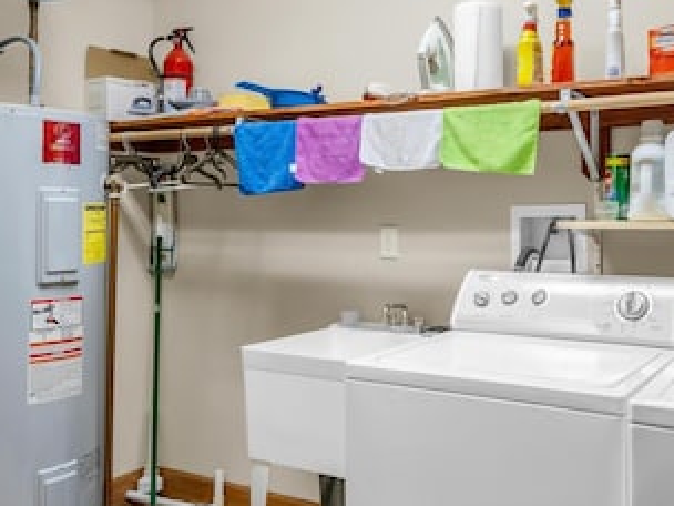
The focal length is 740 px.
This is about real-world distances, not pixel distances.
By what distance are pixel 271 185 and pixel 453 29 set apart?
2.60 ft

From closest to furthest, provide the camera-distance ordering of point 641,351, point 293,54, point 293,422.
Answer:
1. point 641,351
2. point 293,422
3. point 293,54

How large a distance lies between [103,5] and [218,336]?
1460 millimetres

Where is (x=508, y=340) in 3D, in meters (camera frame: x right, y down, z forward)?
(0.48, 0.24, 2.00)

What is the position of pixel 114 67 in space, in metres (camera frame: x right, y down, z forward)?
(-0.91, -0.79, 3.30)

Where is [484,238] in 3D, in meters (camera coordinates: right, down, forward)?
(0.51, -0.05, 2.47)

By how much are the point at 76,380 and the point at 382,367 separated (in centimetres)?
111

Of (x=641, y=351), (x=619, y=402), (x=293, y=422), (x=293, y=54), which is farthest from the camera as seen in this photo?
(x=293, y=54)

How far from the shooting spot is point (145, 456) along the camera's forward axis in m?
3.47

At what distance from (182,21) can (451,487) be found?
2492 millimetres

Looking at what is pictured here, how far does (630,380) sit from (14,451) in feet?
5.62

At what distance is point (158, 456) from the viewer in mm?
3446

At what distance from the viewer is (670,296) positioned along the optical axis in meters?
1.80

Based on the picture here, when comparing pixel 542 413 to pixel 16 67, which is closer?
pixel 542 413

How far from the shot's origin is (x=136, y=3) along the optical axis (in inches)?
134

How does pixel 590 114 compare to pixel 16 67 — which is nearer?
pixel 590 114

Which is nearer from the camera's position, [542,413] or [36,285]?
[542,413]

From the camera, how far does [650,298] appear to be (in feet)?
5.98

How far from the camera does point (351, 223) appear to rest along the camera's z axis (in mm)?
2823

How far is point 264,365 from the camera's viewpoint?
2.29 metres

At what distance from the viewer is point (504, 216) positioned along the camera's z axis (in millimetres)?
2412

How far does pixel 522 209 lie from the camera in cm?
236

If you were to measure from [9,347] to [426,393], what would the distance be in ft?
4.15
